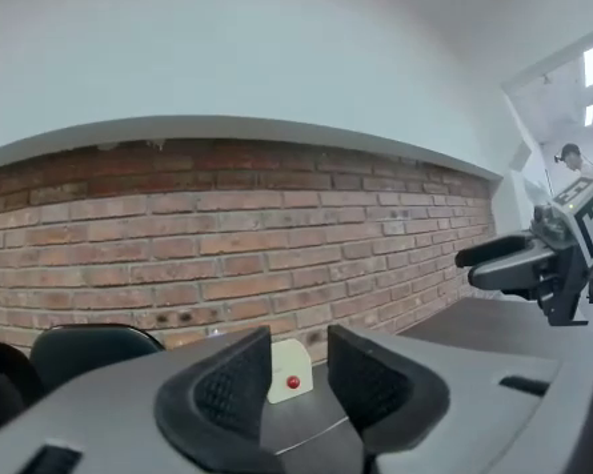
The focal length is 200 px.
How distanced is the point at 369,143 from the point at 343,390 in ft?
2.232

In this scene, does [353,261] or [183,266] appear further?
[353,261]

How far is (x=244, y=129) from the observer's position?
0.475 meters

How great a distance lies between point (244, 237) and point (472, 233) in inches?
48.86

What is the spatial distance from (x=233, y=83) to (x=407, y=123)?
607mm

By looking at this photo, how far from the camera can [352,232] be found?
2.138ft

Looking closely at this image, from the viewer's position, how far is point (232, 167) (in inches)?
21.25

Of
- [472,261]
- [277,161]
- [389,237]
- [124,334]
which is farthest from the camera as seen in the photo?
[389,237]

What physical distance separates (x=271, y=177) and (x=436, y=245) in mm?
779

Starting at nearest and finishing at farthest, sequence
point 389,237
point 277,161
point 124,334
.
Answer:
point 124,334 → point 277,161 → point 389,237

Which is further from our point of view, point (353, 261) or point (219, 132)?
point (353, 261)

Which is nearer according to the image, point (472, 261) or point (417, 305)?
point (472, 261)

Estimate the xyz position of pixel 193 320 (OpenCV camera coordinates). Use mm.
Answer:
(-261, 214, 464)

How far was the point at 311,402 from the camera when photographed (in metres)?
0.390

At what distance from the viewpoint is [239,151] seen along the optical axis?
21.62 inches

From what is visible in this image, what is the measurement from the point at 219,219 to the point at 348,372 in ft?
1.630

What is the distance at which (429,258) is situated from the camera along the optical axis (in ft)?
2.550

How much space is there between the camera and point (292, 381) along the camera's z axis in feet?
1.316

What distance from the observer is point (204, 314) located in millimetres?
475

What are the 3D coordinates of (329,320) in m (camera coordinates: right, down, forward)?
(0.101, 0.256, 0.589)

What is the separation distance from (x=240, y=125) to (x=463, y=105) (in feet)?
4.500

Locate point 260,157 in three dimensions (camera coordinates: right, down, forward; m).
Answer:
(-0.108, -0.237, 0.570)

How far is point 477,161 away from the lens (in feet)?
2.744
